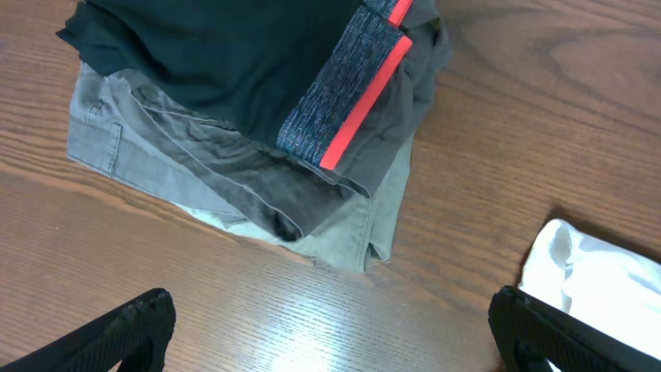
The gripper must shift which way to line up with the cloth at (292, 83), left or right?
left

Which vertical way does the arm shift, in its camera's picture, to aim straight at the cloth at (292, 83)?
up

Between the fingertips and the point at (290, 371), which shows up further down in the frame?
the point at (290, 371)

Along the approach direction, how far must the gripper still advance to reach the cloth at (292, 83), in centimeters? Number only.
17.0

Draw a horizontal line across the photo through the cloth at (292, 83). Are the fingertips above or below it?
below

